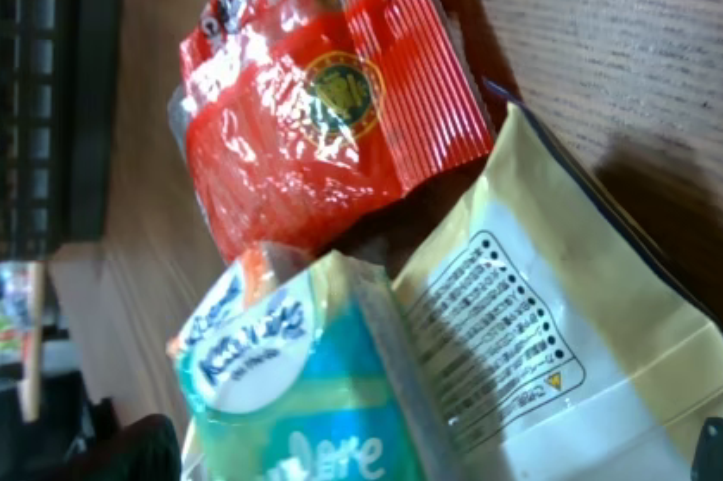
Input: For a straight-on approach to the red packet at (332,100), what lateral and vertical repositioning does the gripper need first in millimetres? Reply in plain English.
Output: Correction is 29 mm left and 41 mm up.
Input: Measured only along the gripper's pointing direction, how far away from the fingertips is the red packet at (332,100) in millimetres? Reply in plain English.
Output: The red packet at (332,100): 85 mm.
